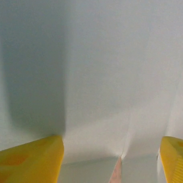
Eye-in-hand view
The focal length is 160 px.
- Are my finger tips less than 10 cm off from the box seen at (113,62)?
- Yes
